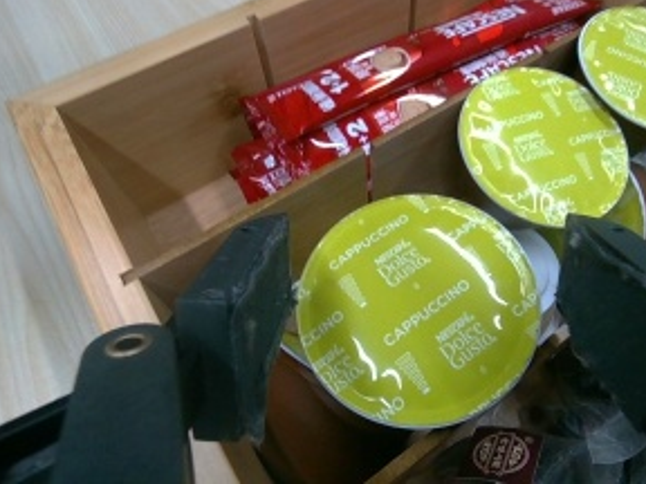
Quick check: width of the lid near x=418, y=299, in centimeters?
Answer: I'd put it at 4.3 centimeters.
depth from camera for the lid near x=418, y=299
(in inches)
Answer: About 4.1 inches from the camera.
